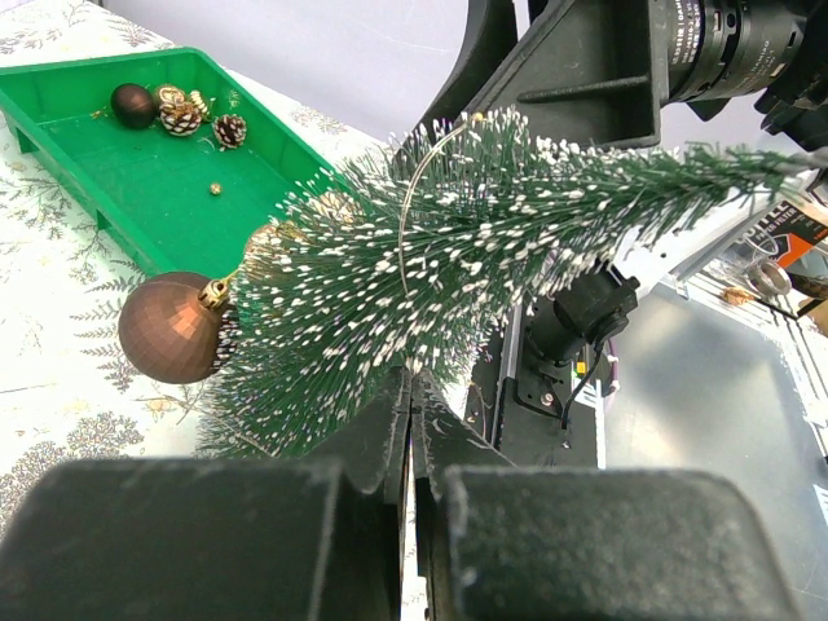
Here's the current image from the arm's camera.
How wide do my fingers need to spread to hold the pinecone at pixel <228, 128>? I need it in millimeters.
I'd put it at 40 mm.
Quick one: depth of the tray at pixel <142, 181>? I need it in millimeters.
551 mm, roughly.
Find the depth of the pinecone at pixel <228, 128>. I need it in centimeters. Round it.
Approximately 62 cm.
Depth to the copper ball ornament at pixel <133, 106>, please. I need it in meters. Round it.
I'd estimate 0.57 m.
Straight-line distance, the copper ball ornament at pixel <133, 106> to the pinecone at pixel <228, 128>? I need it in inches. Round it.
About 4 in apart.
